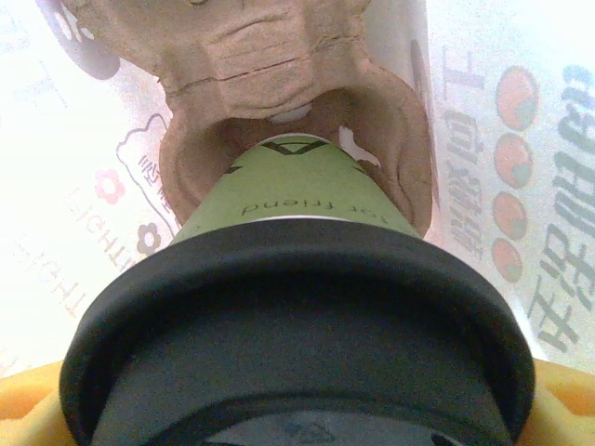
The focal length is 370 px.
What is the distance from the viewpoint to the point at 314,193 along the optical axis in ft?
0.27

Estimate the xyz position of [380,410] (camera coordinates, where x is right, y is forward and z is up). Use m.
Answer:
(0.011, 0.049, -0.025)

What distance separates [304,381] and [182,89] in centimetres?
12.5

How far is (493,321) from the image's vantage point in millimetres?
62

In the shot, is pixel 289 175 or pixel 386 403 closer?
pixel 386 403

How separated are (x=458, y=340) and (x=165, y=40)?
13.4cm

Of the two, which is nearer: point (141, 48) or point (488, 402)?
point (488, 402)

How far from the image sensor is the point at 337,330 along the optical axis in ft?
0.18

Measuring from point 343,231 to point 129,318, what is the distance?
0.04 metres

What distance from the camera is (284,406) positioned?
49 mm

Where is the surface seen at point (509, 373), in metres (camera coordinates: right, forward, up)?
(0.039, 0.066, -0.027)

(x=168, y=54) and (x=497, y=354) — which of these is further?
(x=168, y=54)

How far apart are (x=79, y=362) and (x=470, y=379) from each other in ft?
0.21

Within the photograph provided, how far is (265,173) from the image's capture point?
0.10m

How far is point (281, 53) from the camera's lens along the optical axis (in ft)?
0.44

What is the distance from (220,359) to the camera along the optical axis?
2.10 inches

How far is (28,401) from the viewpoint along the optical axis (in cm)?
6.6

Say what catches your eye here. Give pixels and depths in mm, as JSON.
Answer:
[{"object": "takeout coffee", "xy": [296, 184], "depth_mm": 88}, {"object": "brown pulp cup carrier", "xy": [280, 56], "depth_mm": 134}, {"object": "black lid", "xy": [297, 308], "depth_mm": 58}]
